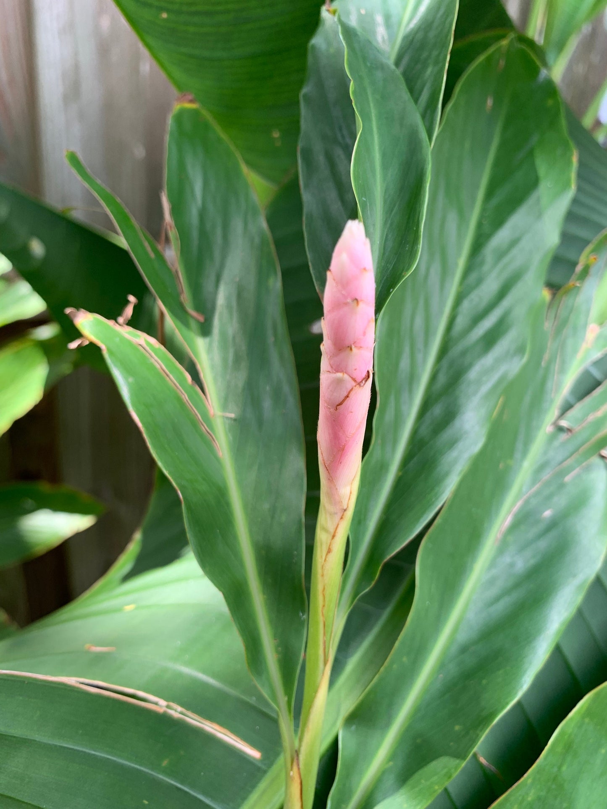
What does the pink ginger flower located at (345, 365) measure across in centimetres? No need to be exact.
2
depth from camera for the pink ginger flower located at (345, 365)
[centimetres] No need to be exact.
26
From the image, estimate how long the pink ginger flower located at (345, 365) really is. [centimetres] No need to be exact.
13
